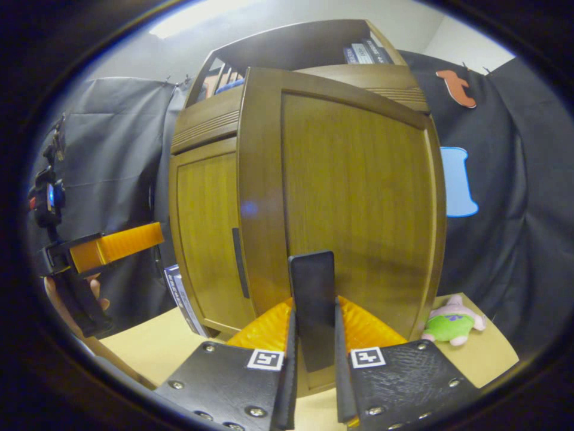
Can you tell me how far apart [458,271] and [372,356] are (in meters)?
0.814

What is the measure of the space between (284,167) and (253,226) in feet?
0.181

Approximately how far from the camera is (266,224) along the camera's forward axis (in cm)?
13.9

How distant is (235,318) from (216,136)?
0.446m

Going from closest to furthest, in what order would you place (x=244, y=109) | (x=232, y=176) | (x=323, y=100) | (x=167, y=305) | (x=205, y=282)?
(x=244, y=109) < (x=323, y=100) < (x=232, y=176) < (x=205, y=282) < (x=167, y=305)

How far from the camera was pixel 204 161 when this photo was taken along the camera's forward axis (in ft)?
1.150

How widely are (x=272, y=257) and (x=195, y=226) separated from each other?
0.966ft

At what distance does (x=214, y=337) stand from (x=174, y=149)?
0.626m

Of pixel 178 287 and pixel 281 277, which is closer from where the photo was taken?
pixel 281 277

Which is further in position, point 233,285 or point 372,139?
point 233,285

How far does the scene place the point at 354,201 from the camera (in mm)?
163

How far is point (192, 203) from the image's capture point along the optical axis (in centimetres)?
37.0

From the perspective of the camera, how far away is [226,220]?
0.343 metres

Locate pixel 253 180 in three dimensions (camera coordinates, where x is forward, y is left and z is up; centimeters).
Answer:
(13.6, 2.5, 2.9)

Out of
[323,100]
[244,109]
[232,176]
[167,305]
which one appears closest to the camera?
[244,109]

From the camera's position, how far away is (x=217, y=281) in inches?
14.66

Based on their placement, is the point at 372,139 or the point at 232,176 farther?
the point at 232,176

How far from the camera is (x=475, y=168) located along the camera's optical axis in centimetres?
44.2

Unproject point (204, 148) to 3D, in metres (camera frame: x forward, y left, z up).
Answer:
(0.347, 0.172, 0.154)

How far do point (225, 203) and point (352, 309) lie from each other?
0.294m

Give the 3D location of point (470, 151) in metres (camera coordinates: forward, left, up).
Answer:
(0.440, -0.688, 0.293)

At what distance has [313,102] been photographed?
14.4 cm

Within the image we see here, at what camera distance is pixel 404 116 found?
178 millimetres
